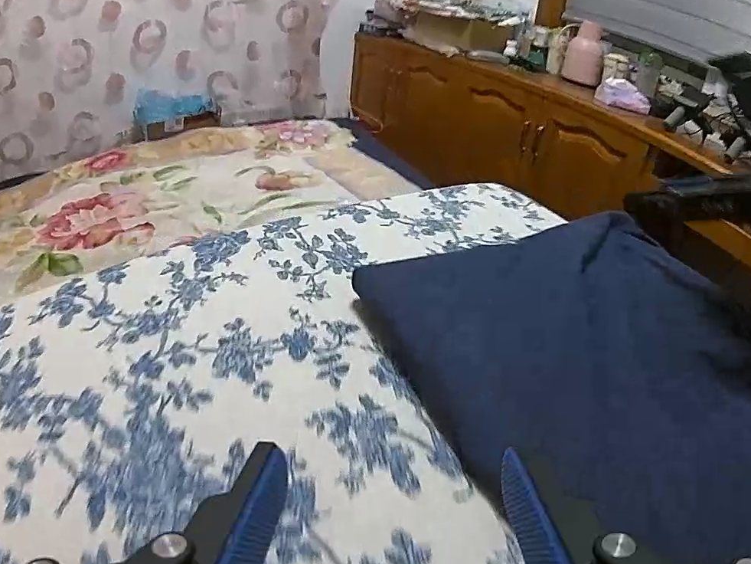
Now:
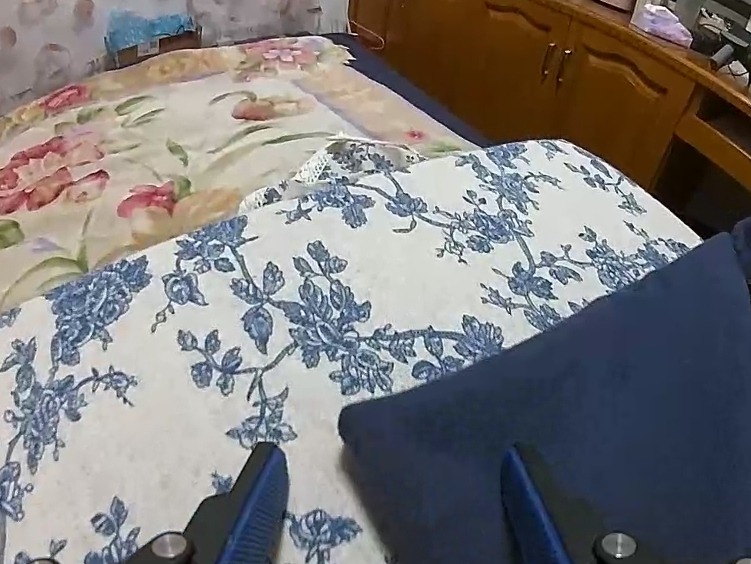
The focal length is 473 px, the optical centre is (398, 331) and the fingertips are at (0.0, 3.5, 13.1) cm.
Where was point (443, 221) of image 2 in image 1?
[409, 222]
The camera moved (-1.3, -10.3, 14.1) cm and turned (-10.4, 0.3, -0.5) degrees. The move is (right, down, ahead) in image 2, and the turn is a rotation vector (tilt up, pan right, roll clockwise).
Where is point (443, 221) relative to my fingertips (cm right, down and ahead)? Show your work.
Match in image 1: (409, 222)
Lens distortion: small
Without the rotation = (409, 222) rotated by (10.4, -0.3, 0.5) degrees = (409, 127)
Disparity in y = 127 - 221 = -94 px
Pixels from centre = 127 - 331 = -204 px
Depth = (focal length * move down - pixels from centre * move ahead) / disparity = (473 * (-10.3) - (-204) * 14.1) / (-94) = (-4871.9 - (-2876.4)) / (-94) = -1995.5 / (-94) = 21.2 cm
Right of the camera = (x - centre x) * depth / focal length = (443 - 398) * 21.2 / 473 = 2.0 cm
Down from the camera = (y - centre y) * depth / focal length = (221 - 331) * 21.2 / 473 = -4.9 cm
Offset = (right, down, depth) - fingertips = (2.0, -4.9, 21.2) - (0.0, 3.5, 13.1) = (2.0, -8.4, 8.1) cm
If I closed now, would that point be between the fingertips? no
